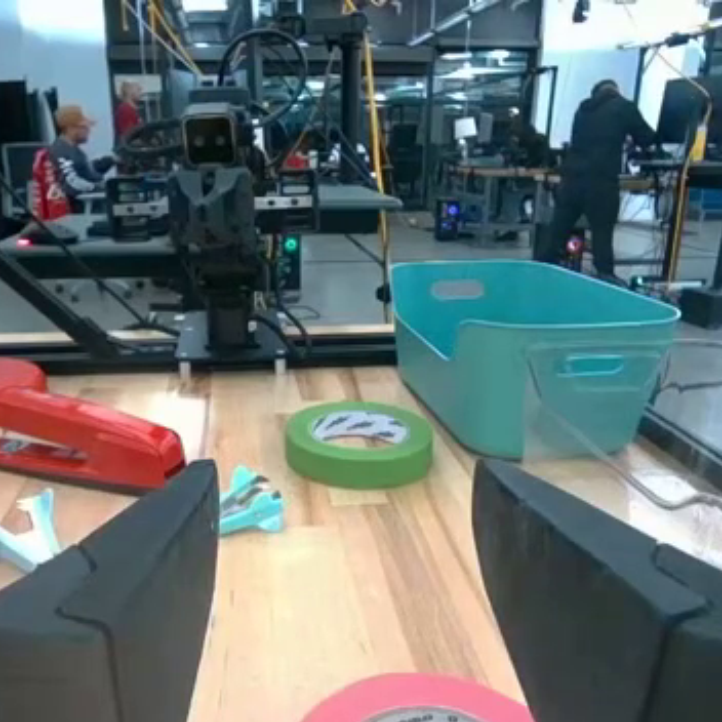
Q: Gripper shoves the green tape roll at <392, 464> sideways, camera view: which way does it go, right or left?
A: right
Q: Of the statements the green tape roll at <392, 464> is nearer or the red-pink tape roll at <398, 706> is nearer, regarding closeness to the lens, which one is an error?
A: the green tape roll is nearer
